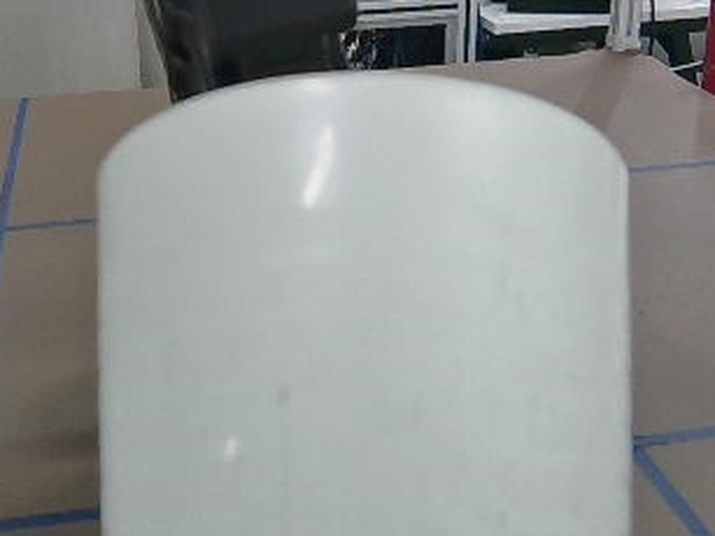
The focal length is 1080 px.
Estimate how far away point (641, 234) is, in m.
0.92
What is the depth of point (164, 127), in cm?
19.2
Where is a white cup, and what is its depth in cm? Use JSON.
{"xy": [364, 383], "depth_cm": 16.7}
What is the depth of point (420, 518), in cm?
16.4
